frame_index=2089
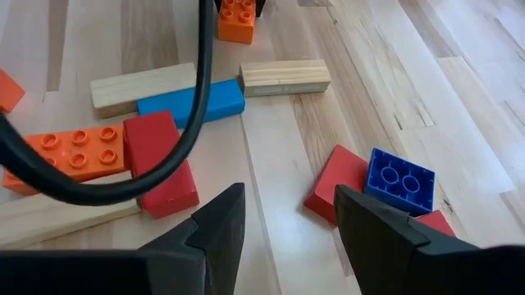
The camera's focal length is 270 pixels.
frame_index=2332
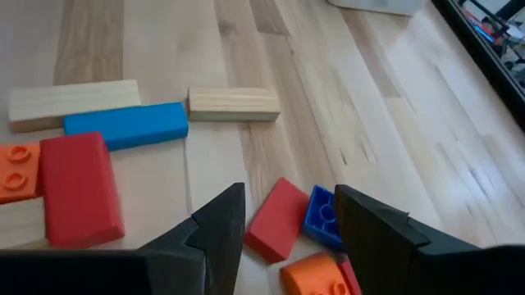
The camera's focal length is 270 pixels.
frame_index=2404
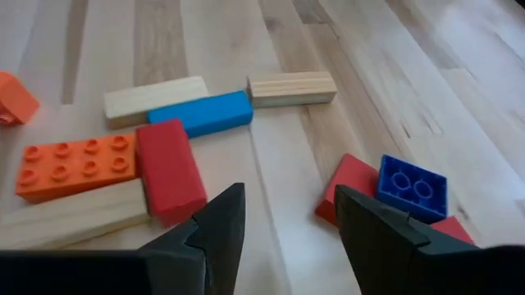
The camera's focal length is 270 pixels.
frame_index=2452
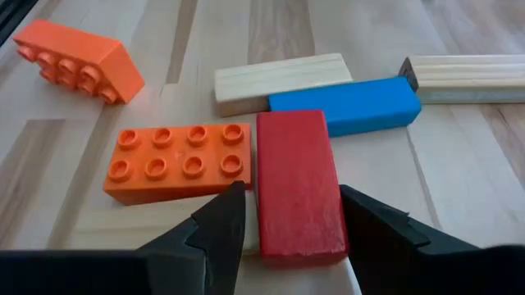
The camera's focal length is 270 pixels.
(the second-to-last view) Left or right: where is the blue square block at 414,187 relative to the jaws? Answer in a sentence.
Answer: Horizontally, the blue square block at 414,187 is offset from the gripper to the right.
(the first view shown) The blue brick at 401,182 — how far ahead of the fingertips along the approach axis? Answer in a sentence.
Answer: The along-axis distance from the fingertips to the blue brick at 401,182 works out to 69 millimeters.
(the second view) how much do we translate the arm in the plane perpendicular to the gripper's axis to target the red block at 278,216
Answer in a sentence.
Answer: You point straight at the red block at 278,216 after moving 3 millimeters to the left and 50 millimeters down.
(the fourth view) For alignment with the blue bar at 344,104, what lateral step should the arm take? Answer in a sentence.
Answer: The TCP must translate sideways to align with the blue bar at 344,104, by 29 millimeters to the right.
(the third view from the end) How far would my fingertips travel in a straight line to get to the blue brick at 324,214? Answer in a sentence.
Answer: The blue brick at 324,214 lies roughly 90 millimeters from the fingertips.
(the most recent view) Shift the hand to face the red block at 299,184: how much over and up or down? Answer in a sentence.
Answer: Aiming the tool tip at the red block at 299,184 without moving forward requires 2 millimeters to the right and 9 millimeters up.
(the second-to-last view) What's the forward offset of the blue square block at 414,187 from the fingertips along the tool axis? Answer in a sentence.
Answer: For the fingertips to be even with the blue square block at 414,187, the arm must advance 65 millimeters.
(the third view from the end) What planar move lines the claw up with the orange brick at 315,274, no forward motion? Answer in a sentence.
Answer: Before approaching the orange brick at 315,274, the arm must first move 21 millimeters to the right and 77 millimeters down.
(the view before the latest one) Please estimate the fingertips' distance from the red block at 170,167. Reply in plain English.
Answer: Distance from the fingertips to the red block at 170,167: 83 millimeters.
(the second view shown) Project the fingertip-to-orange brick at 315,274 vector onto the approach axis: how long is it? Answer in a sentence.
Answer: The gripper's remaining advance to be level with the orange brick at 315,274 is 33 millimeters.
